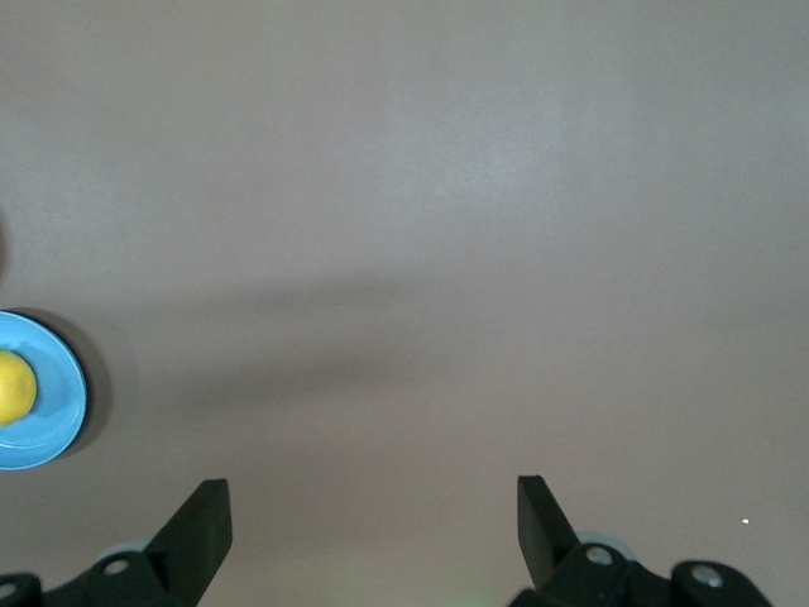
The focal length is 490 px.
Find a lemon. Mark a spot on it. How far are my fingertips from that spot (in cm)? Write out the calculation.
Where the fingertips would meet: at (375, 483), depth ≈ 16.4 cm
Lemon: at (12, 387), depth ≈ 54.3 cm
Forward = object depth - fingertip depth = 54.3 - 16.4 = 37.9 cm
Right of the fingertips ≈ -43.2 cm
Down from the fingertips ≈ 3.2 cm
Distance = √(forward² + right² + down²) = √(37.9² + (-43.2)² + 3.2²) = 57.6 cm
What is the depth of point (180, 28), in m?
0.526
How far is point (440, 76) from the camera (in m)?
0.535
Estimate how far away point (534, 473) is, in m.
0.623
